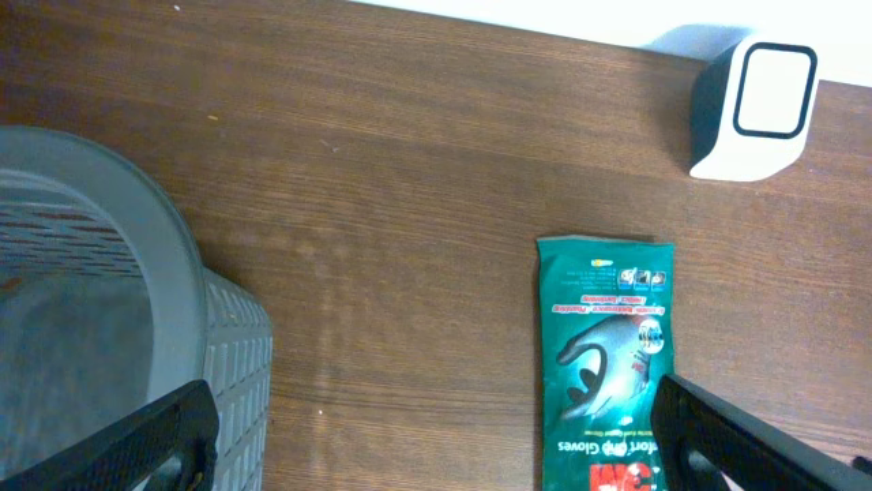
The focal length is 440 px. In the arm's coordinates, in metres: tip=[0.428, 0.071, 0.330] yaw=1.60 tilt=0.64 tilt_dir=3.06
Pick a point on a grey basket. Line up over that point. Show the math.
Grey basket: at (192, 329)
Where the gripper would land: (405, 344)
Offset right in the image ≈ -0.076 m
Offset up in the image ≈ 0.014 m
Image right, in the arm's axes = (cos(yaw), sin(yaw)) = (cos(1.60), sin(1.60)) = (-0.029, 1.000)
Image up, in the arm's axes = (-sin(yaw), cos(yaw)) = (-1.000, -0.029)
Move = offset right * image right + offset up * image up = -0.076 * (-0.029, 1.000) + 0.014 * (-1.000, -0.029) = (-0.012, -0.076) m
Goal = tip + move = (0.428, 0.071) + (-0.012, -0.076) = (0.416, -0.005) m
Distance to move = sqrt((-0.012)^2 + (-0.076)^2) = 0.077 m
Lined up to begin with (within 0.02 m)? 0.077 >= 0.02, so no
